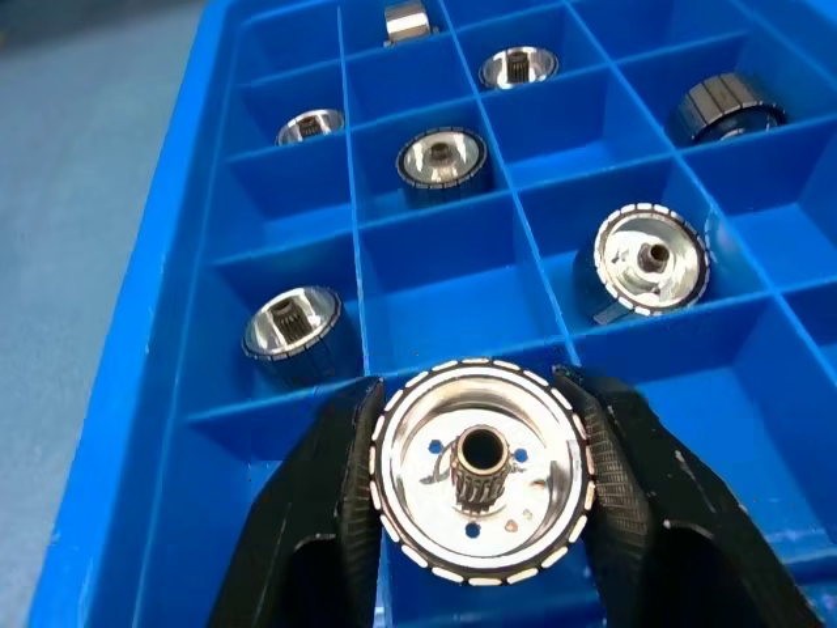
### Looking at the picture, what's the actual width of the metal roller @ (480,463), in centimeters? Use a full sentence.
Measured across, the metal roller @ (480,463) comes to 3.6 centimeters.

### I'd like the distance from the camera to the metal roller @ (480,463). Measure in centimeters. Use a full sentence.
The range from the camera to the metal roller @ (480,463) is 8.6 centimeters.

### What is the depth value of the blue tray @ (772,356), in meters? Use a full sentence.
The estimated depth of the blue tray @ (772,356) from the camera is 0.134 meters.

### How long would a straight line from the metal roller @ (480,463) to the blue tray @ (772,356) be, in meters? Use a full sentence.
In the real scene, the metal roller @ (480,463) and the blue tray @ (772,356) are separated by 0.096 meters, point to point.

